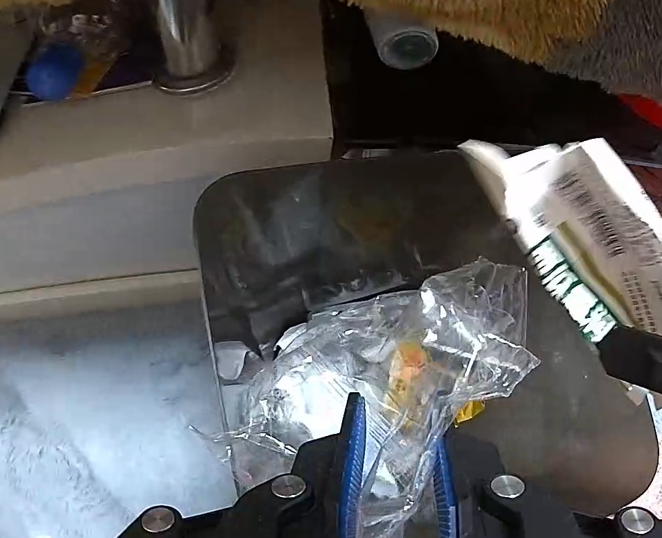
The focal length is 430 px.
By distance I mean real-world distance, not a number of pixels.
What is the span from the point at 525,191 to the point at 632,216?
1.50 inches

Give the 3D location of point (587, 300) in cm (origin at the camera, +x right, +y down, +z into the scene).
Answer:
(8.9, 1.0, 13.0)

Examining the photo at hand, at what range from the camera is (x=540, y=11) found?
0.111m

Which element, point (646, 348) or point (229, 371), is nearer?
point (646, 348)

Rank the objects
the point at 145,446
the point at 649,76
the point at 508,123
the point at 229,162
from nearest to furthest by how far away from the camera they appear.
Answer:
1. the point at 649,76
2. the point at 229,162
3. the point at 508,123
4. the point at 145,446

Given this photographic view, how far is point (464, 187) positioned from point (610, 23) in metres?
0.109

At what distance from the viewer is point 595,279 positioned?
12.7 centimetres

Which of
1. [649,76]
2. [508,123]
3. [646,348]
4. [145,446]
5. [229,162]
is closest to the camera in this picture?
[646,348]

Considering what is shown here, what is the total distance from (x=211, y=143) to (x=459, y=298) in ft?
0.474

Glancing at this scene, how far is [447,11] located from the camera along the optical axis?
116 millimetres

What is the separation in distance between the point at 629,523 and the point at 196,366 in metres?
0.375

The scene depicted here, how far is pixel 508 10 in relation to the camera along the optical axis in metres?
0.113

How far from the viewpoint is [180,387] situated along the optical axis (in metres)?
0.369

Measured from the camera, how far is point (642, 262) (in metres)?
0.112

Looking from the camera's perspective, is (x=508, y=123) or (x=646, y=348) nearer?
(x=646, y=348)

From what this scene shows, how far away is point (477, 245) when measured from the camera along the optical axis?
0.625 feet

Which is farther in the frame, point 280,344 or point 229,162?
point 229,162

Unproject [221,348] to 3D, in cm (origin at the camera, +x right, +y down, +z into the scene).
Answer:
(-4.3, 3.0, 15.9)

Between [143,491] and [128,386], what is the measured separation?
9.9 cm

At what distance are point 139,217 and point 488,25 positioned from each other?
0.730 feet

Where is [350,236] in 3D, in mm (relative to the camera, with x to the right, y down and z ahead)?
(8, -14, 185)

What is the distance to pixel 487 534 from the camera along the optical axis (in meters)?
0.062

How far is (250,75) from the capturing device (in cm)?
22.4
